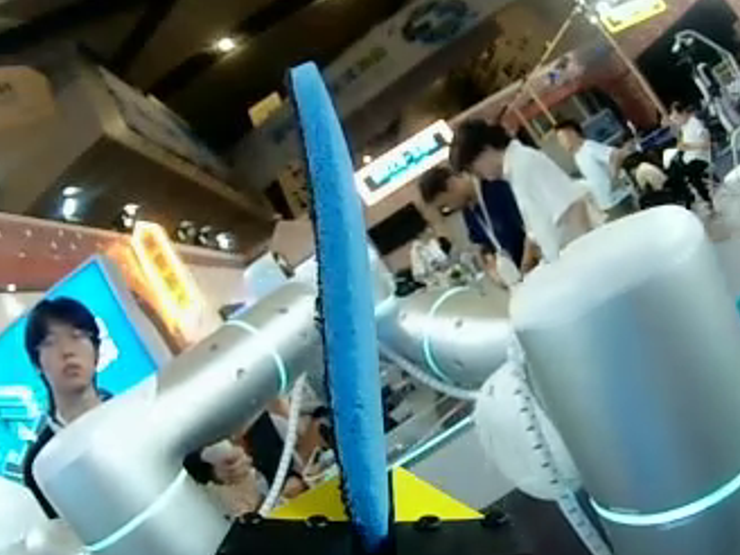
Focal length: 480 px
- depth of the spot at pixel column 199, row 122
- 6.25m
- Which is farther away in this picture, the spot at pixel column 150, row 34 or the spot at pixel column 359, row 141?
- the spot at pixel column 359, row 141
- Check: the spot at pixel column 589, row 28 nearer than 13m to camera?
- yep
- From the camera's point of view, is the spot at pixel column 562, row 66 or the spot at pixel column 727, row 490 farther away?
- the spot at pixel column 562, row 66
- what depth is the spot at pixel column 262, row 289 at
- 2.15m
